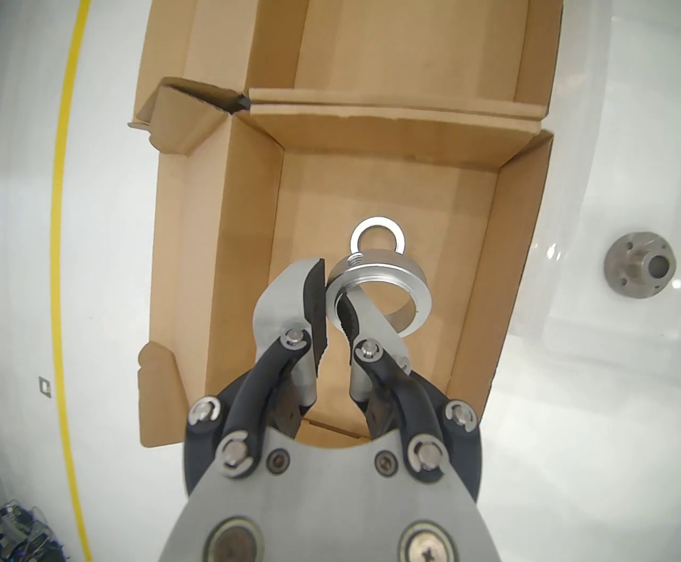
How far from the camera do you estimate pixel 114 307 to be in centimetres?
125.4

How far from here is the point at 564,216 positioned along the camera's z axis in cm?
20.7

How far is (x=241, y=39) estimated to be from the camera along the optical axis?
196mm

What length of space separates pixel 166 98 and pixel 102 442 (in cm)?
203.0

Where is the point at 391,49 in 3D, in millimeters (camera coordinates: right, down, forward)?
(55, -217, 223)

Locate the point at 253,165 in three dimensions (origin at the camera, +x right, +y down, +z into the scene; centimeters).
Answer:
(-7.2, -11.0, 23.3)

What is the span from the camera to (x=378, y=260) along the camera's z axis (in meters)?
0.120

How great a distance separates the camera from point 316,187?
0.827 feet

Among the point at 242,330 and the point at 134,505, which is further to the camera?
the point at 134,505

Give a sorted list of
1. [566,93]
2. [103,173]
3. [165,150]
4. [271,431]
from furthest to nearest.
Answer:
[103,173]
[165,150]
[566,93]
[271,431]

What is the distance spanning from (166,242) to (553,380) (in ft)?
1.683

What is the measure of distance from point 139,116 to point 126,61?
1329 millimetres

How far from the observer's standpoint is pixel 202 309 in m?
0.239

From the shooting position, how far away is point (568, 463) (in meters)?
0.229

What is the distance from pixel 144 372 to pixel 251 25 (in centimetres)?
42.4

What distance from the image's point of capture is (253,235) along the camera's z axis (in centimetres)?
25.2

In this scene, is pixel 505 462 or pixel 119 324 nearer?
pixel 505 462

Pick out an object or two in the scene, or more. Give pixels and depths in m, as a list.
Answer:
- bright metal collar (383,265): 0.118 m
